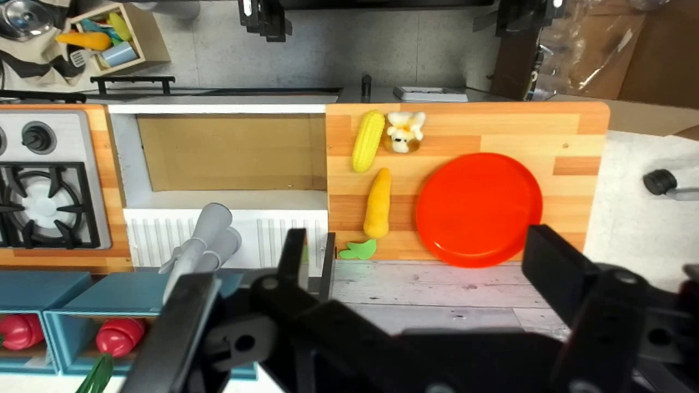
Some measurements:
Now find how far the point at (609, 231) is from the point at (517, 57).
[1] 26 inches
[2] 15 inches
[1] 26 inches
What's the range from the camera to the red plate @ (480, 210)?
[1] 66 inches
[2] 24 inches
[3] 40 inches
[4] 110 inches
[2] 24 inches
If I'm looking through this camera, how far away is the corn @ (369, 141)?
[1] 21 inches
[2] 31 inches
[1] 21 inches
In this photo, does the wooden counter @ (568, 131) lie less than 40 inches from the point the shot was taken from?
[1] No
[2] Yes
[2] Yes
Let me check the distance from the wooden counter @ (568, 131) to the red plate @ (480, 210).
[1] 6 inches
[2] 5 inches
[1] 6 inches
